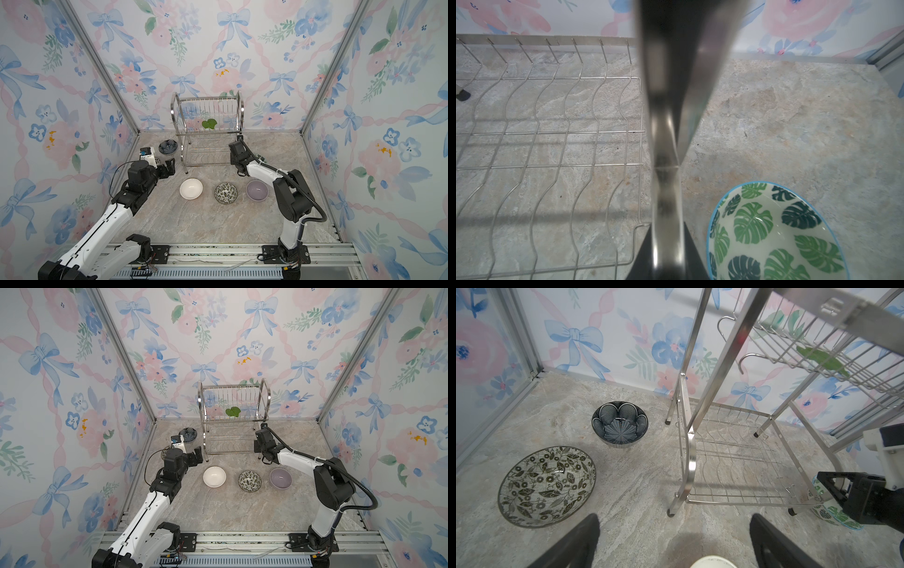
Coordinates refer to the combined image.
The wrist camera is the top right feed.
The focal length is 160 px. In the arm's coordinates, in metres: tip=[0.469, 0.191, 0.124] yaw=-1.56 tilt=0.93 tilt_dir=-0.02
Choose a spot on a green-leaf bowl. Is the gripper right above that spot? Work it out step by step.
Green-leaf bowl: pixel (776, 232)
Going straight down, the gripper lands at: (665, 229)
Offset right in the image ~ 0.131 m
Offset up in the image ~ -0.007 m
Image right, in the arm's axes = (cos(yaw), sin(yaw)) = (cos(-1.56), sin(-1.56)) = (0.011, -1.000)
Image up, in the arm's axes = (-sin(yaw), cos(yaw)) = (1.000, 0.011)
Move = offset right * image right + offset up * image up = 0.131 * (0.011, -1.000) + (-0.007) * (1.000, 0.011) = (-0.006, -0.131) m
Target = tip + move = (0.469, 0.191) + (-0.006, -0.131) = (0.463, 0.060) m
Length of the move = sqrt((-0.006)**2 + (-0.131)**2) = 0.131 m
Lined up (within 0.02 m)? 0.131 >= 0.02, so no
